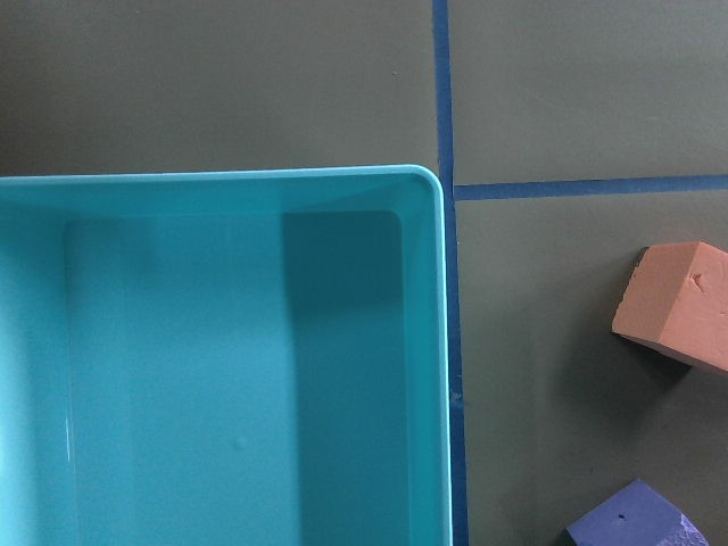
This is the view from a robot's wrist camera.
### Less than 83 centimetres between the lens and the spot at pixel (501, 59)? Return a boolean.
True

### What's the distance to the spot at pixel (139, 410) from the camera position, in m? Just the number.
0.347

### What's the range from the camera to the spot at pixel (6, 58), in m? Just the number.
0.340

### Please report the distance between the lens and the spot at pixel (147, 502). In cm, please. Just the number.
34.9

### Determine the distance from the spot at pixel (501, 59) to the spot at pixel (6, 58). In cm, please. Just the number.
32.1

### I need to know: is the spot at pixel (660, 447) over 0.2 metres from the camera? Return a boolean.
True

